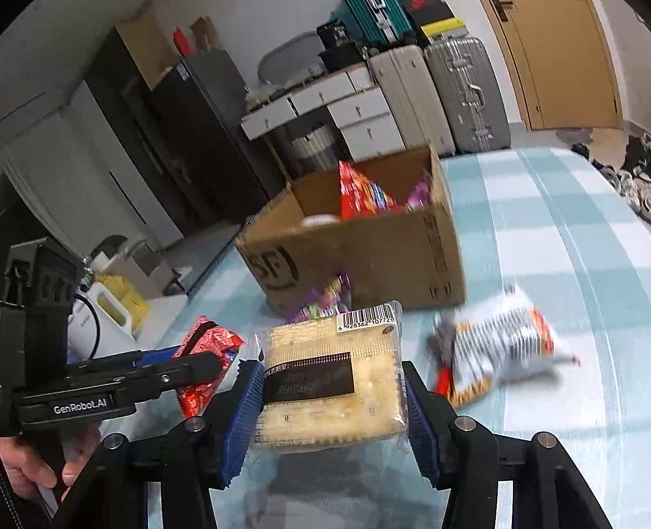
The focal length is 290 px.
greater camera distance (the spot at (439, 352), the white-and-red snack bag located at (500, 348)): The spot at (439, 352)
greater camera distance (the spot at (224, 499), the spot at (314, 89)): The spot at (314, 89)
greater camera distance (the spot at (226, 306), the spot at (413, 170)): The spot at (226, 306)
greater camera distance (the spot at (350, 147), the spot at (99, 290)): The spot at (350, 147)
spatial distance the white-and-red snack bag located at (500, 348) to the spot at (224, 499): 24.7cm
